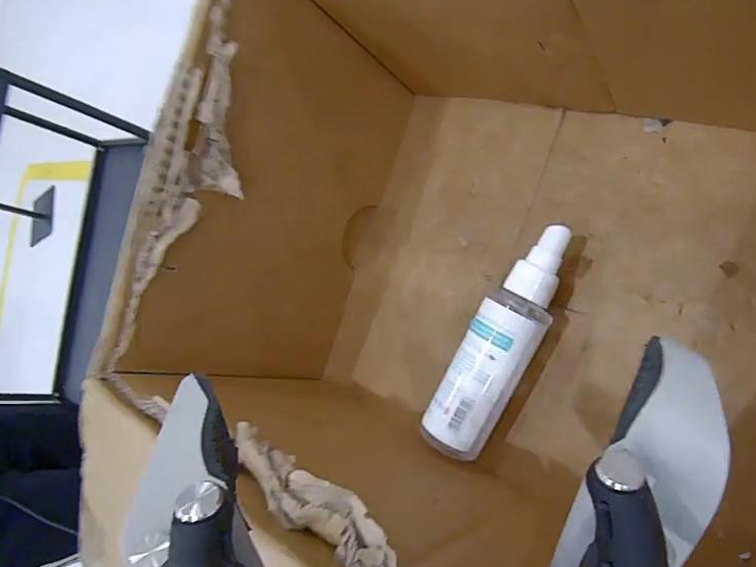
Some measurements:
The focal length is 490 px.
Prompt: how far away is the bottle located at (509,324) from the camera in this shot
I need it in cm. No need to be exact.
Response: About 26 cm.

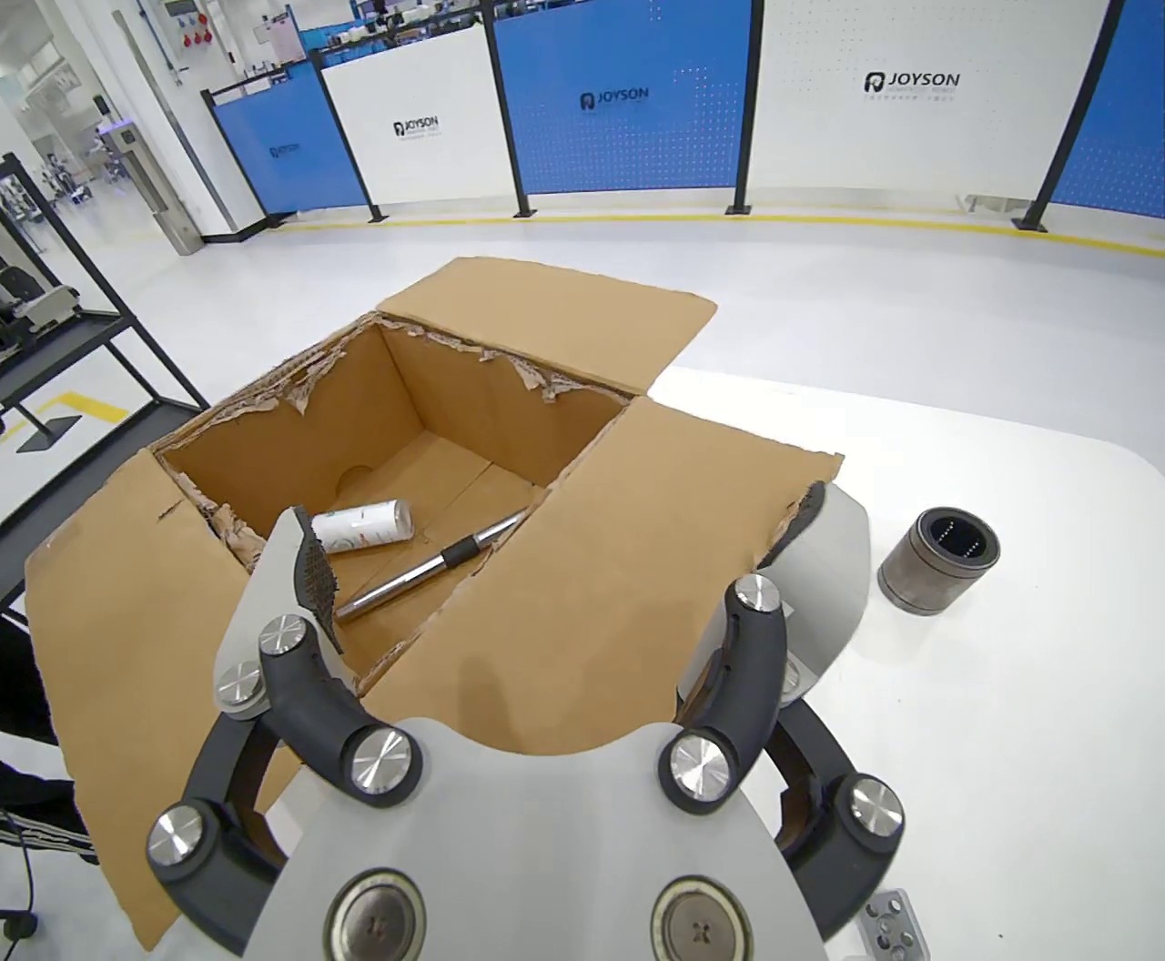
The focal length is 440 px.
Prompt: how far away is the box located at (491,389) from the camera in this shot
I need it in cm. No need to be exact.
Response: About 40 cm.

